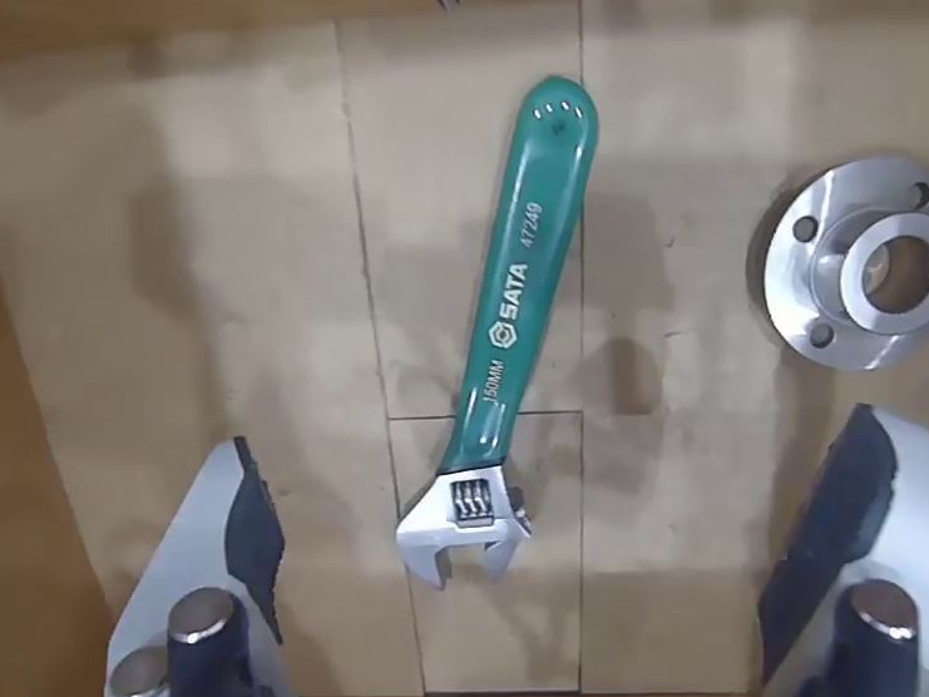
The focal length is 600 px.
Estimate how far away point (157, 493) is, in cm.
19.7
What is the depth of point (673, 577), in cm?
20.2
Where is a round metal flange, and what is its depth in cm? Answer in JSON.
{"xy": [848, 302], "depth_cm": 14.3}
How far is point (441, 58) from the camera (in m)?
0.152
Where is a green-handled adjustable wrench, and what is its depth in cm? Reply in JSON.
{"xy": [469, 504], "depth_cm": 18.7}
